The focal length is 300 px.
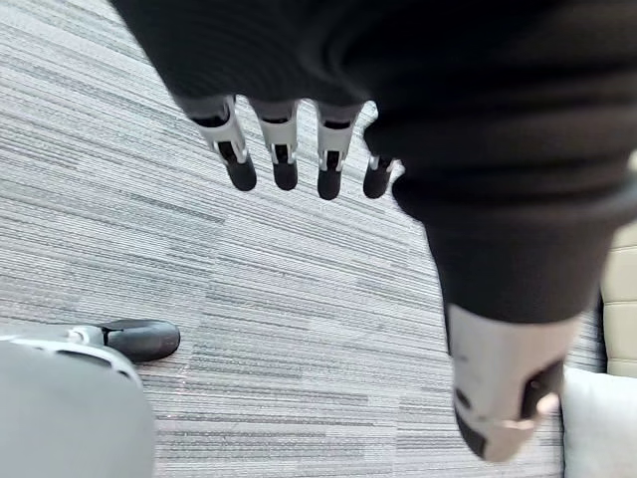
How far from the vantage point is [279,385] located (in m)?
0.59

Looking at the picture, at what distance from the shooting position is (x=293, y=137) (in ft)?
0.51

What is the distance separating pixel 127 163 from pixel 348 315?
523 millimetres

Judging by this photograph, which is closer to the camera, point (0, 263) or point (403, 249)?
point (0, 263)

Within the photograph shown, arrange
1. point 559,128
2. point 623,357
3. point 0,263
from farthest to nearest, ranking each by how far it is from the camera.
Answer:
point 623,357 > point 0,263 > point 559,128

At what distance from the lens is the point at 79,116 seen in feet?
1.73

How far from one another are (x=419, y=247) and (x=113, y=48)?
0.77 meters

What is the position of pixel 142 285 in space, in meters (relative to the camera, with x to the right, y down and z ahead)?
(-0.320, 0.063, 0.525)

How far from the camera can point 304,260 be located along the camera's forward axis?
0.65 meters

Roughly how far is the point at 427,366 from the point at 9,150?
910mm

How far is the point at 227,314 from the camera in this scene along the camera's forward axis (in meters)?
0.57

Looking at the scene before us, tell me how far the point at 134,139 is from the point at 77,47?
0.19 metres

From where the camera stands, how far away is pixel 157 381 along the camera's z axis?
0.51 metres

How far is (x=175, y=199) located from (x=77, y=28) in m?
0.36

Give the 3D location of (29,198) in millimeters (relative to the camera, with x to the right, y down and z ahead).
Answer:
(-475, -81, 478)

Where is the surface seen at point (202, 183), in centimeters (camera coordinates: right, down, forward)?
(-24.5, -12.8, 59.3)

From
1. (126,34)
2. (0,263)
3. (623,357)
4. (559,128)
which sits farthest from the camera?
(623,357)

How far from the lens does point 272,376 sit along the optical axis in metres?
0.59

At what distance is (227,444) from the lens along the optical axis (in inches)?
21.08

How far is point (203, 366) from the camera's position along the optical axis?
542 mm

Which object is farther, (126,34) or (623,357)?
(623,357)

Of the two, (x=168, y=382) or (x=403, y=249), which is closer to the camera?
(x=168, y=382)

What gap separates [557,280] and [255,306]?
58.3 centimetres
